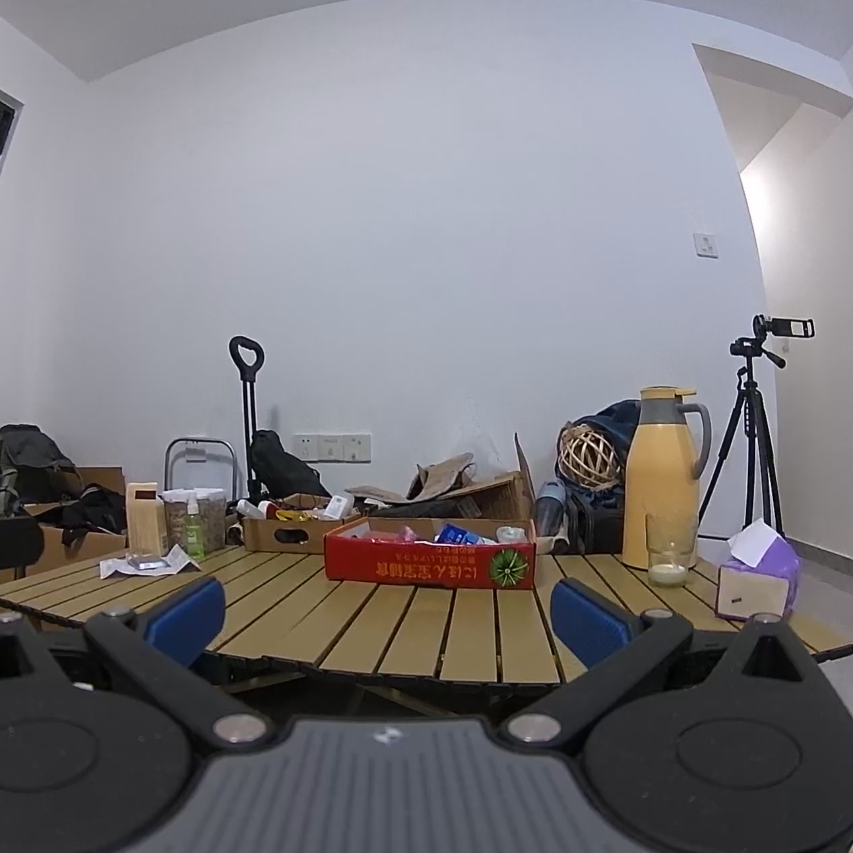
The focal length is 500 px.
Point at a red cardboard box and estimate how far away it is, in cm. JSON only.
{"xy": [430, 562], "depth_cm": 72.4}
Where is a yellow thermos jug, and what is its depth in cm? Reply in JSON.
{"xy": [663, 471], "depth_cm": 73.0}
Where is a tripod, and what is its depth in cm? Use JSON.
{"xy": [749, 398], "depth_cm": 106.8}
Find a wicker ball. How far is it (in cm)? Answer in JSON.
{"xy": [588, 461], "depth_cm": 127.7}
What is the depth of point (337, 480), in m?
1.580
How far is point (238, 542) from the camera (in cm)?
112.2
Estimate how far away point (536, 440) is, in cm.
146.3
